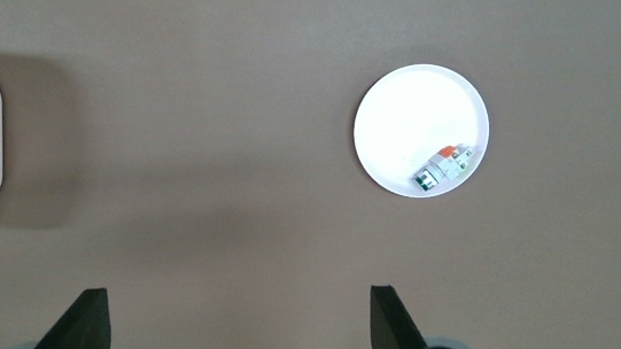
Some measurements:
Prompt: Edge to edge, how wide is the plate seen at (x=422, y=108)?
Response: Roughly 18.5 cm.

